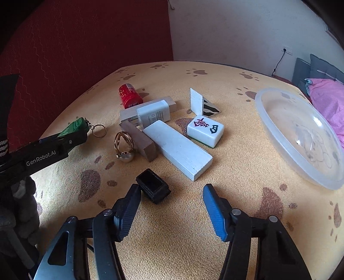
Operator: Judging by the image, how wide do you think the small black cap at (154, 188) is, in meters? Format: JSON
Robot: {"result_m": 0.020}
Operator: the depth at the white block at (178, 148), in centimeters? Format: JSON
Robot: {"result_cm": 14.1}
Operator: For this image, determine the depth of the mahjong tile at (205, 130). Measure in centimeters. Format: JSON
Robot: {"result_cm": 14.8}
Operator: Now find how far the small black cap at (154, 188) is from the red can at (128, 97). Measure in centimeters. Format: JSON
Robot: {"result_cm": 16.4}
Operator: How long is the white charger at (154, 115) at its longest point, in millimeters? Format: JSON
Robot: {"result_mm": 43}
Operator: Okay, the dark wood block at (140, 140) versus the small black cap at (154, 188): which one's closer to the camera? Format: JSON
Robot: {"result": "small black cap"}
